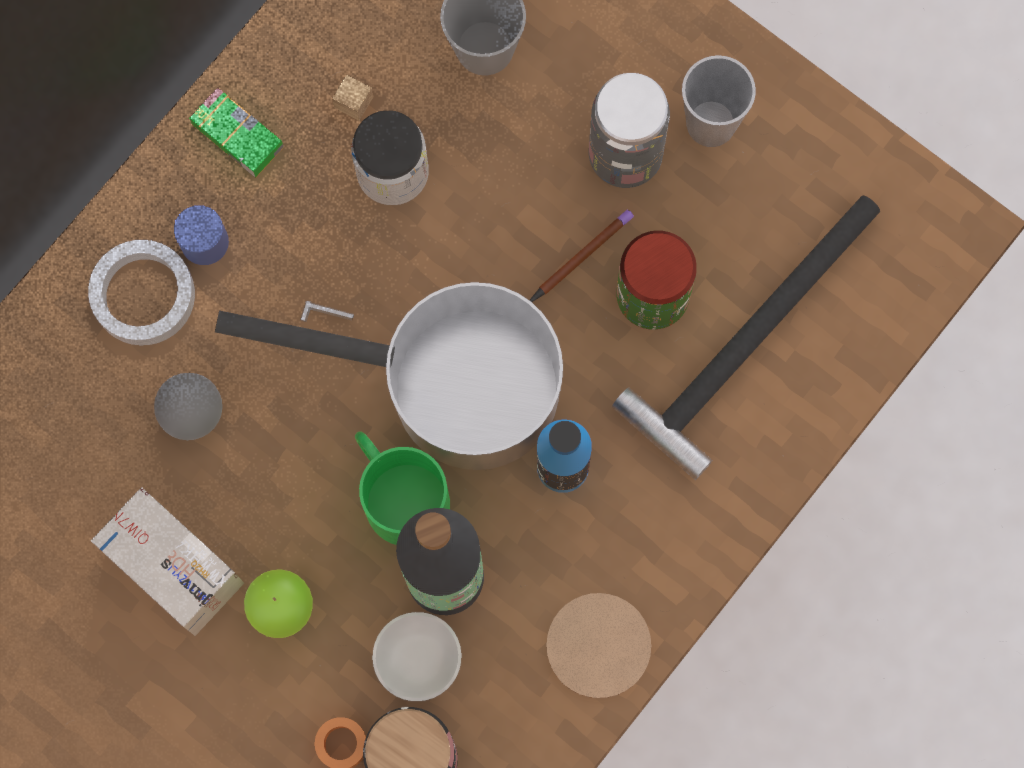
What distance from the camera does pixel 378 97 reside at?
7.950 ft

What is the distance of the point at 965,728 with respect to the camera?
2950mm

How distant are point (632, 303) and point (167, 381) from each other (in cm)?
46.2

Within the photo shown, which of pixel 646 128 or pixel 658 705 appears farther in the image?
pixel 658 705

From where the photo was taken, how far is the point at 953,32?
3147mm

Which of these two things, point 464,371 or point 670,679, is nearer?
point 464,371

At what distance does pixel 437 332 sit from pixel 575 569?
276mm

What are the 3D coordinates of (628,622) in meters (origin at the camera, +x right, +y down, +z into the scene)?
(0.114, 0.233, 2.301)

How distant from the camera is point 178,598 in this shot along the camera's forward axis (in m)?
2.234

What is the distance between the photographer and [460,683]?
2294mm

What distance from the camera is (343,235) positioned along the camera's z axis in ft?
7.847

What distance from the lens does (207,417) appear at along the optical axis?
229.8 cm

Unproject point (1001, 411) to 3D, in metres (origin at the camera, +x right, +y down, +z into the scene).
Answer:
(0.631, 0.035, 3.036)

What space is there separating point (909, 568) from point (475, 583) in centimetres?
95.2

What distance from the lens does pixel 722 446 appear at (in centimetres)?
234.2

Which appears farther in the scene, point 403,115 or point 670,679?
point 670,679

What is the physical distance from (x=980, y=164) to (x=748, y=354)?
89.4 centimetres
